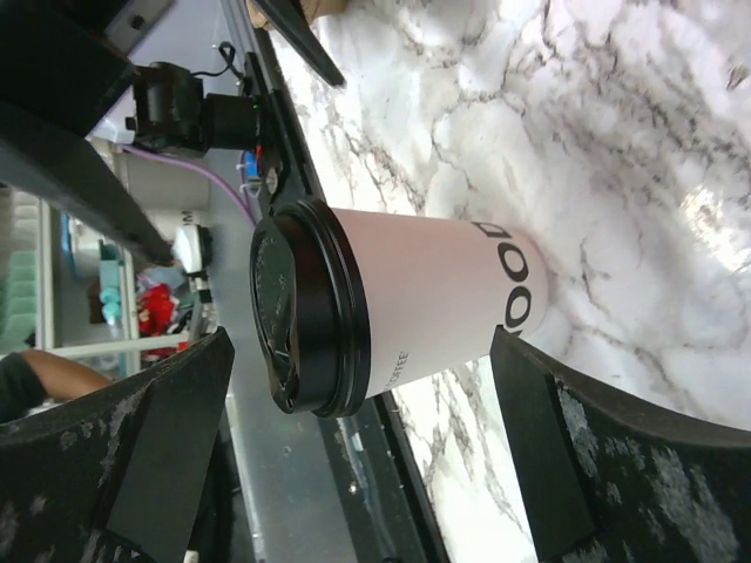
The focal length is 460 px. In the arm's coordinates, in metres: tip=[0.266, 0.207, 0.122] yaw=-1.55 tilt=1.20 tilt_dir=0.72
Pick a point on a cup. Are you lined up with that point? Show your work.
Cup: pixel (373, 302)
Going straight down, the gripper lands at: (375, 342)
Offset right in the image ≈ -0.006 m
Offset up in the image ≈ 0.013 m
Image right, in the arm's axes = (cos(yaw), sin(yaw)) = (cos(-1.55), sin(-1.55)) = (0.021, -1.000)
Image up, in the arm's axes = (-sin(yaw), cos(yaw)) = (1.000, 0.021)
Move = offset right × image right + offset up × image up = -0.006 × (0.021, -1.000) + 0.013 × (1.000, 0.021) = (0.013, 0.006) m
Target = tip + move = (0.266, 0.207) + (0.013, 0.006) = (0.279, 0.213) m
Length of the move = √(0.013² + 0.006²) = 0.014 m
Lined up (within 0.02 m)? 0.014 < 0.02, so yes
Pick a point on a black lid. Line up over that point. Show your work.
Black lid: pixel (306, 282)
Going straight down, the gripper lands at: (375, 342)
Offset right in the image ≈ -0.016 m
Offset up in the image ≈ 0.020 m
Image right, in the arm's axes = (cos(yaw), sin(yaw)) = (cos(-1.55), sin(-1.55)) = (0.021, -1.000)
Image up, in the arm's axes = (-sin(yaw), cos(yaw)) = (1.000, 0.021)
Move = offset right × image right + offset up × image up = -0.016 × (0.021, -1.000) + 0.020 × (1.000, 0.021) = (0.020, 0.016) m
Target = tip + move = (0.266, 0.207) + (0.020, 0.016) = (0.286, 0.223) m
Length of the move = √(0.020² + 0.016²) = 0.026 m
Lined up before moving (within 0.02 m)? 0.026 ≥ 0.02, so no
